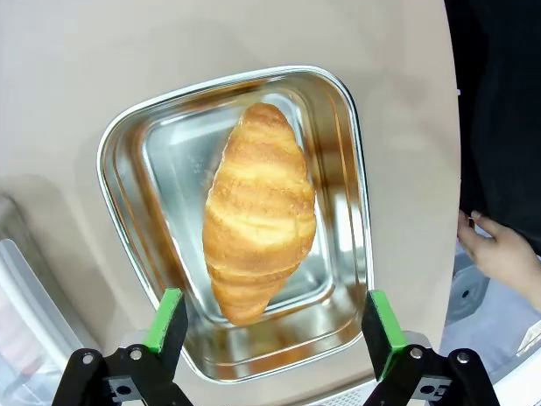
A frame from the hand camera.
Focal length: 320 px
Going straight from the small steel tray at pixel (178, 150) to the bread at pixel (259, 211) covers 0.068 metres.
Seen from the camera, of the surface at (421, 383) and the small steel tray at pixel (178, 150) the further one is the small steel tray at pixel (178, 150).
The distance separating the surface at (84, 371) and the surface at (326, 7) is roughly 0.224 metres.
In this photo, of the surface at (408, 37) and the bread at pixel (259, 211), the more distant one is the surface at (408, 37).
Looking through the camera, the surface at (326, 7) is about 0.175 metres away.
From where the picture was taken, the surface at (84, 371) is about 0.075 metres away.
